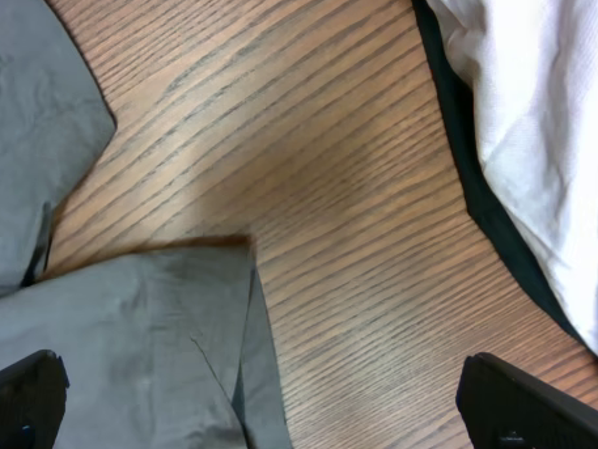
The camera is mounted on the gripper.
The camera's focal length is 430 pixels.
(1) In this picture, how far from the camera is pixel <543, 97>? No need to be exact. Spell it out.
Solution: Twenty centimetres.
(2) What's the camera's distance to pixel <361, 177>? No need to be exact. Spell it out.
Solution: Twenty-six centimetres.
(3) Checking: how far is pixel <363, 148> from my camera right now? No need to be exact. Spell it out.
Solution: Twenty-five centimetres.
(4) How far from the camera would you say pixel <113, 118> is? No need to be exact. Spell it out.
Solution: Twenty-four centimetres.
(5) For this image, determine the depth of pixel <106, 126>. No need to be exact. Spell it out.
Solution: Twenty-three centimetres.
(6) Report the depth value at pixel <175, 45>. No need to be exact. Spell it out.
Solution: Twenty-three centimetres.
(7) Camera-to-pixel <210, 121> range? No need to be exact. Spell it out.
Solution: Twenty-four centimetres.
